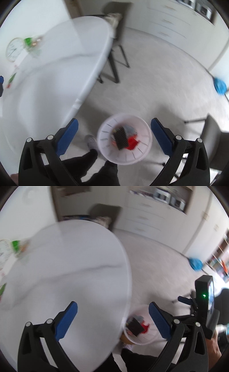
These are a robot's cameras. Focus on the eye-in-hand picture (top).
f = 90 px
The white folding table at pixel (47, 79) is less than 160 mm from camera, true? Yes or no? no
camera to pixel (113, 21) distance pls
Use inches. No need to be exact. 24 in
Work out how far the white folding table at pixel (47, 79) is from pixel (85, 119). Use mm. 769 mm
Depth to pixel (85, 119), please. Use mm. 945 mm
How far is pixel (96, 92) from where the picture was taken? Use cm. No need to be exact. 106 cm
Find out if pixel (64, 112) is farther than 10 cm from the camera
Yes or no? yes
